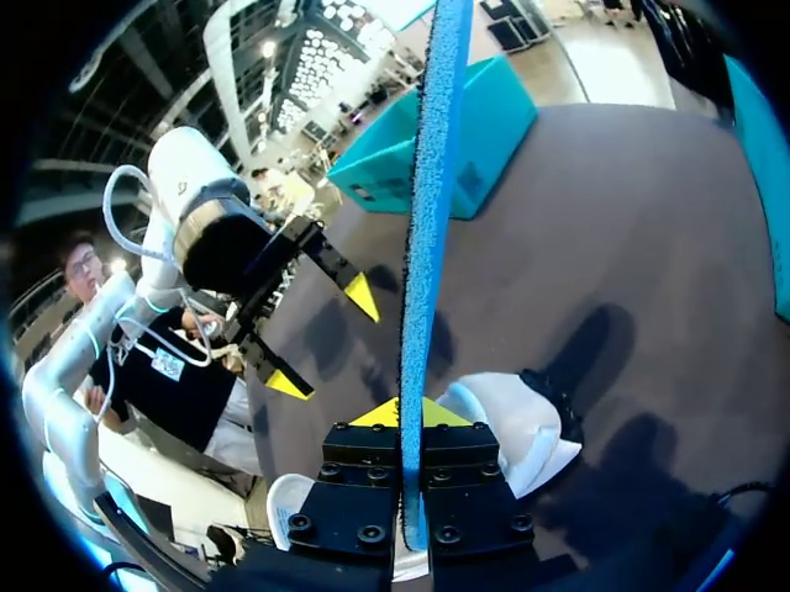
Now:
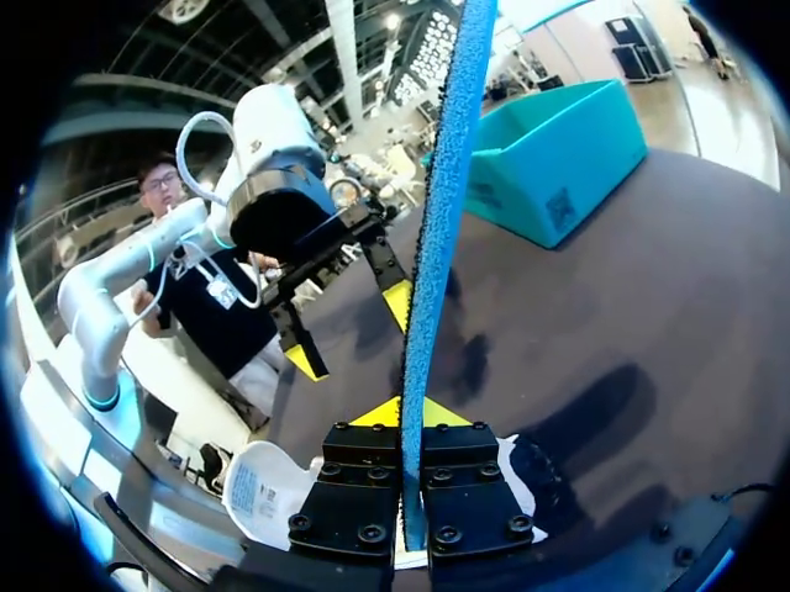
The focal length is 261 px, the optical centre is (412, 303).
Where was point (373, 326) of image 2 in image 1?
[329, 343]
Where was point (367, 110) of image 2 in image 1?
[254, 145]
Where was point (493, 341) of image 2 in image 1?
[448, 313]
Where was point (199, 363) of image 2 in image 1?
[169, 447]
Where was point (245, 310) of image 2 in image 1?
[197, 371]
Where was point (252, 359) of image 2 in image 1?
[218, 423]
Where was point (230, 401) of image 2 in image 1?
[211, 476]
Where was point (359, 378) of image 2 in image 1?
[334, 396]
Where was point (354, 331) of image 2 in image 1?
[311, 355]
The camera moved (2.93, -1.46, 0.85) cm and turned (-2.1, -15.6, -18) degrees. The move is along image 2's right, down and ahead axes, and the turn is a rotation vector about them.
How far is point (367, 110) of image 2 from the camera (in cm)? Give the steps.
Match in image 1: (254, 145)
Lens distortion: too large to triangulate
Depth ≈ 511.6 cm
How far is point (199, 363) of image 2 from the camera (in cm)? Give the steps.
Match in image 1: (169, 447)
Lens distortion: too large to triangulate
Depth ≈ 209.9 cm
